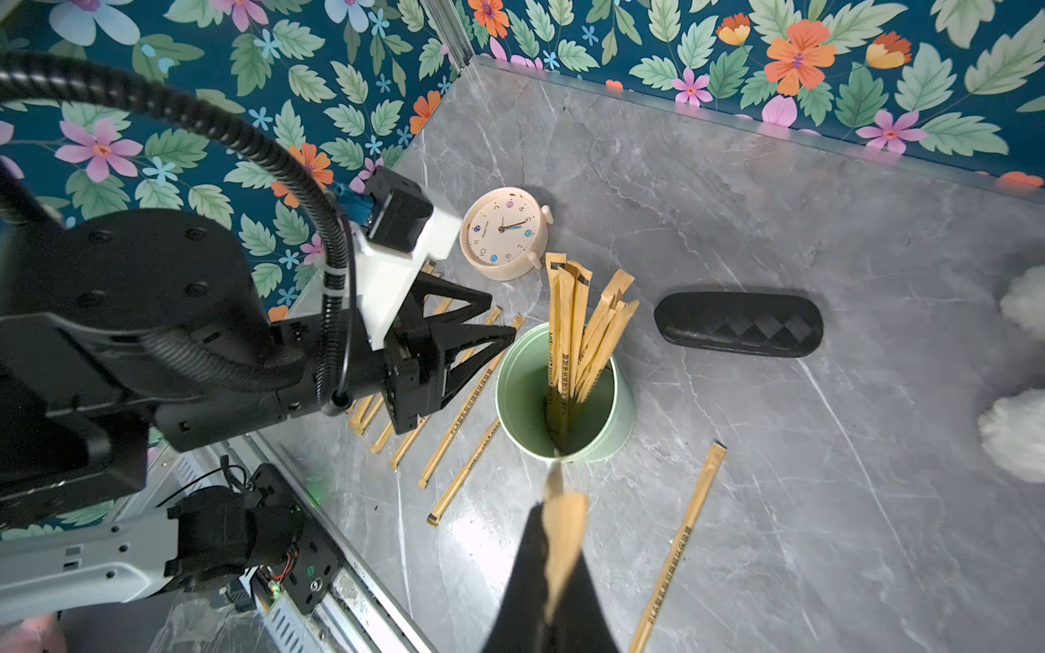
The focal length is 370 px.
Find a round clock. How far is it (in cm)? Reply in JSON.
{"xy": [506, 219], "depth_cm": 53.2}
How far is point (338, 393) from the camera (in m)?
0.213
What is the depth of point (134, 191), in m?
0.484
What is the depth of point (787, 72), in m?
0.428
